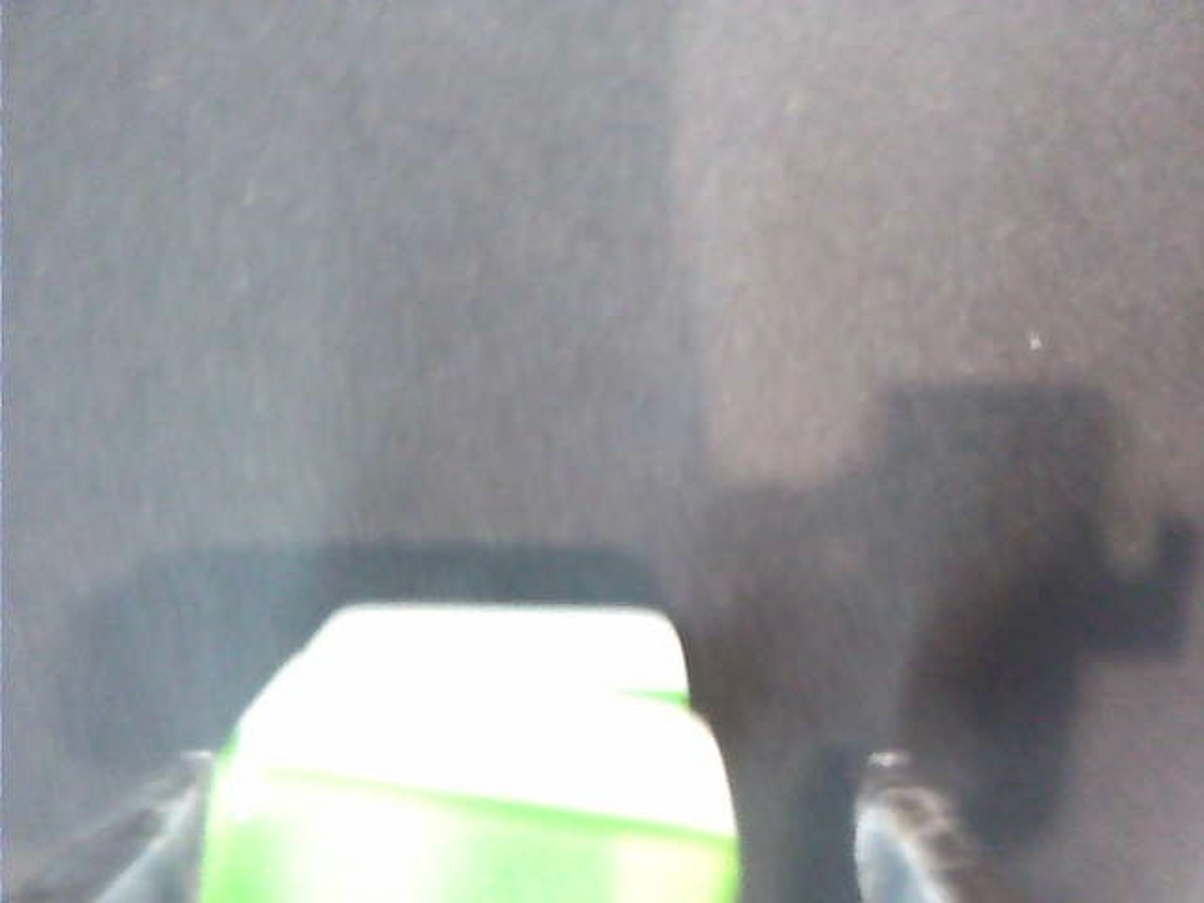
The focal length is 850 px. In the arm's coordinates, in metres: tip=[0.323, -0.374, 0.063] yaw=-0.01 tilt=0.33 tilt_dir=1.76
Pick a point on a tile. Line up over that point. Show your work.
Tile: at (473, 772)
Where the gripper would land: (560, 706)
Error right in the picture ≈ -0.002 m
Error up in the picture ≈ 0.014 m, after correcting for the viewing angle (in raw pixels, the point is below the landing spot)
Picture right, in the arm's axes = (cos(yaw), sin(yaw)) = (cos(-0.01), sin(-0.01)) = (1.000, -0.010)
Picture up, in the arm's axes = (-sin(yaw), cos(yaw)) = (0.010, 1.000)
Move = error right × picture right + error up × picture up = -0.002 × (1.000, -0.010) + 0.014 × (0.010, 1.000) = (-0.002, 0.014) m
New position = tip + move = (0.323, -0.374) + (-0.002, 0.014) = (0.321, -0.360) m
Distance to move = √((-0.002)² + 0.014²) = 0.014 m
Lined up already (within 0.02 m)? 0.014 < 0.02, so yes
